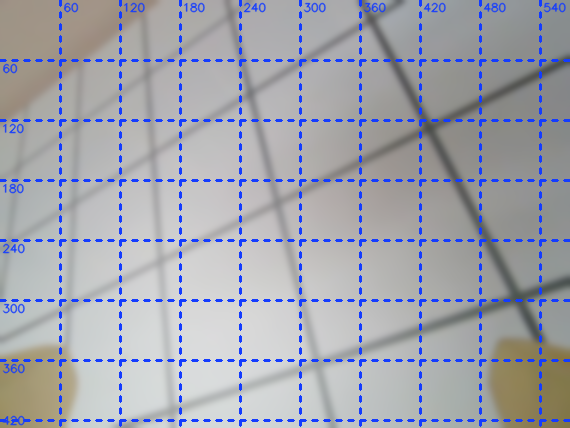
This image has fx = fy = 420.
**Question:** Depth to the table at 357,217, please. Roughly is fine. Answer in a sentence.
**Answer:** It's about 238mm away.

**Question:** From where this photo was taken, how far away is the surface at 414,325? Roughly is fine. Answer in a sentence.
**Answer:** I'd say 203mm.

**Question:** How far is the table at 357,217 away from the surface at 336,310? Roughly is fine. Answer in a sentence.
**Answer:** The distance is about 53mm.

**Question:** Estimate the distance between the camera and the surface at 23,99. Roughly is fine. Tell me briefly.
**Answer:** 516mm or so.

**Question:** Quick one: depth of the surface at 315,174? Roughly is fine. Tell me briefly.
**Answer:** 262mm, roughly.

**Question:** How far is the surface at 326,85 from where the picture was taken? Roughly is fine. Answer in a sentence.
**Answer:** The depth is 284mm.

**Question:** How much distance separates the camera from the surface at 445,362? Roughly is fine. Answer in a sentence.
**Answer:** It's about 191mm away.

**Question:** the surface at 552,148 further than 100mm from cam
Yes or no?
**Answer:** yes

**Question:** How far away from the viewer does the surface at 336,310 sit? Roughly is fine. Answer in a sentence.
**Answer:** The depth is 224mm.

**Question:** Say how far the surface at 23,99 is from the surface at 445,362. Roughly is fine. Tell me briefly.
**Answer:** approx 558mm

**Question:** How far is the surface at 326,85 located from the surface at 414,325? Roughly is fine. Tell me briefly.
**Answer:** Roughly 165mm in a straight line.

